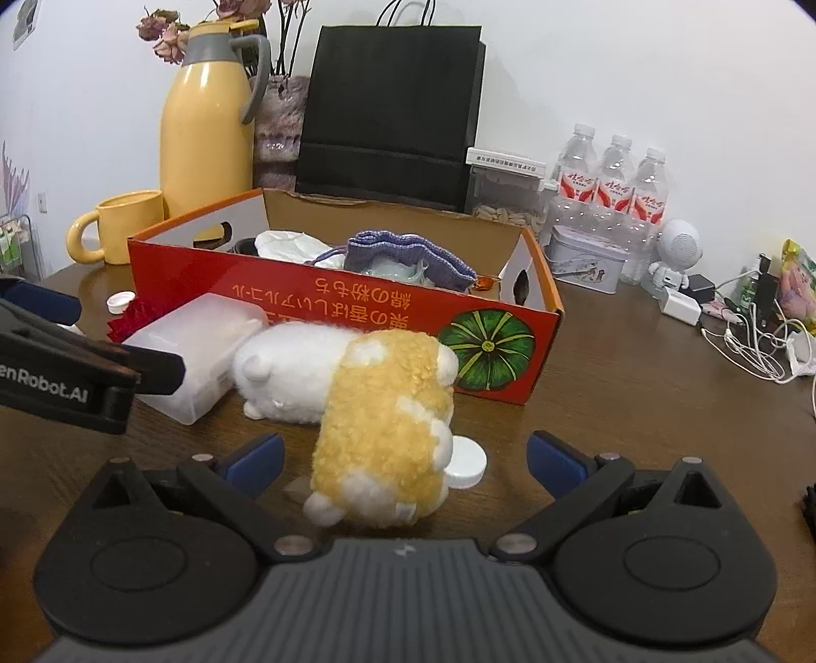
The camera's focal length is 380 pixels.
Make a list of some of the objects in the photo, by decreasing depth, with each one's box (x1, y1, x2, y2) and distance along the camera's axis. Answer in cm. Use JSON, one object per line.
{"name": "clear plastic water bottle", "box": [540, 123, 597, 246], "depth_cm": 48.3}
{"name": "black paper bag", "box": [296, 26, 485, 211], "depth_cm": 46.2}
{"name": "clear plastic water bottle", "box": [630, 148, 669, 225], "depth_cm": 46.0}
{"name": "clear plastic container", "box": [467, 148, 557, 238], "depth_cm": 45.9}
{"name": "white round lid", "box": [611, 134, 632, 150], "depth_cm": 44.7}
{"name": "yellow thermos jug", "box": [160, 20, 271, 218], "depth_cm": 36.4}
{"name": "yellow mug", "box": [66, 190, 165, 265], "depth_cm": 33.7}
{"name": "white round lid", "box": [107, 291, 136, 315], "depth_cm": 27.1}
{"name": "blue drawstring pouch", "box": [311, 231, 477, 292], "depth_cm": 24.2}
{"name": "red cardboard box", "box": [129, 190, 563, 404], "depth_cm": 21.8}
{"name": "clear plastic container", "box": [125, 293, 268, 425], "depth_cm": 20.0}
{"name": "white round lid", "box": [445, 436, 487, 490], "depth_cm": 18.2}
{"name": "yellow plush toy", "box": [304, 329, 458, 527], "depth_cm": 13.3}

